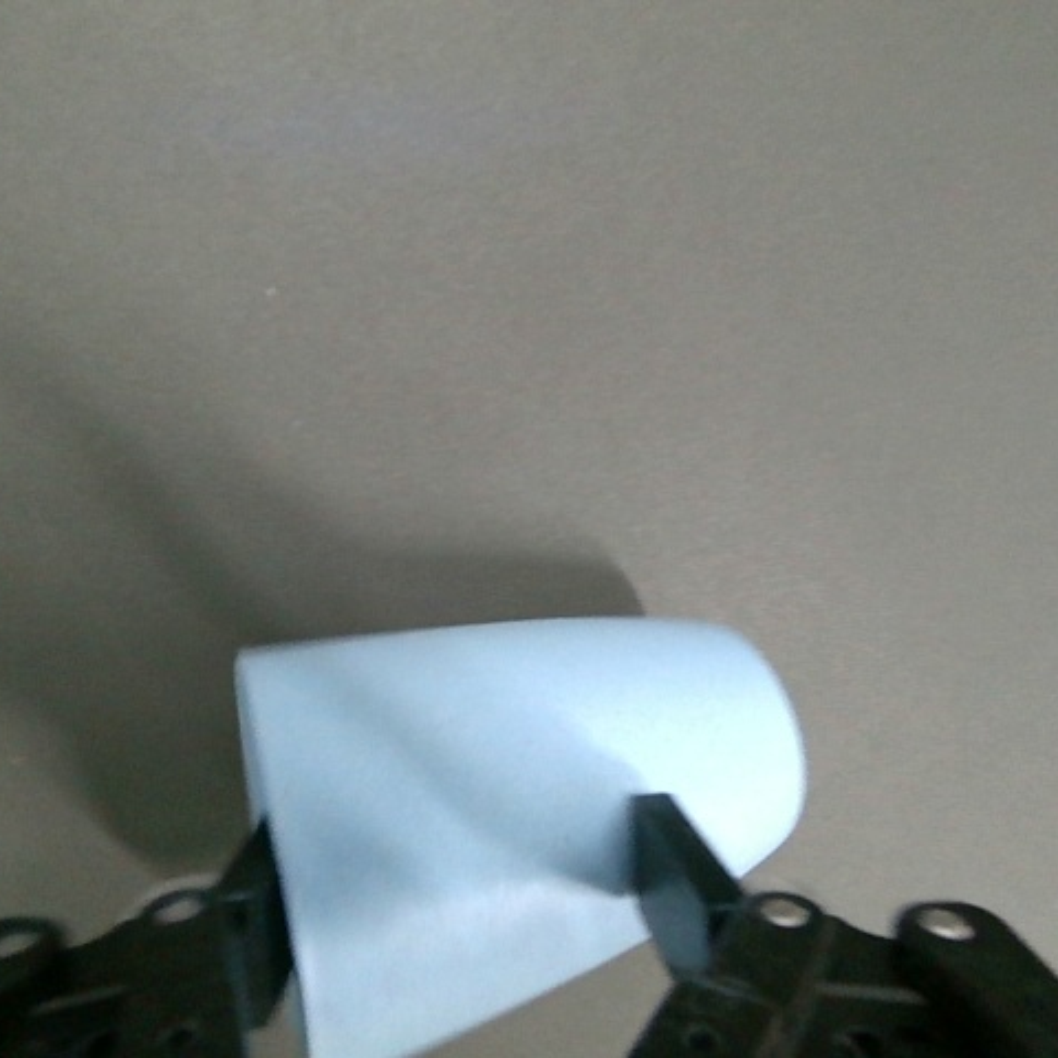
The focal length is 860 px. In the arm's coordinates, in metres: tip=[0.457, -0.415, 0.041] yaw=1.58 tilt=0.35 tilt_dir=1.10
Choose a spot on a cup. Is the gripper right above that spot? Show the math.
Cup: pixel (508, 794)
Spot straight below the gripper: (484, 861)
Offset right in the picture ~ -0.001 m
Offset up in the picture ~ 0.028 m
Picture right, in the arm's axes = (cos(yaw), sin(yaw)) = (cos(1.58), sin(1.58)) = (-0.009, 1.000)
Picture up, in the arm's axes = (-sin(yaw), cos(yaw)) = (-1.000, -0.009)
Move = offset right * picture right + offset up * picture up = -0.001 * (-0.009, 1.000) + 0.028 * (-1.000, -0.009) = (-0.028, -0.001) m
Target = tip + move = (0.457, -0.415) + (-0.028, -0.001) = (0.429, -0.416) m
Length of the move = sqrt((-0.028)**2 + (-0.001)**2) = 0.028 m
Lined up (within 0.02 m)? 0.028 >= 0.02, so no
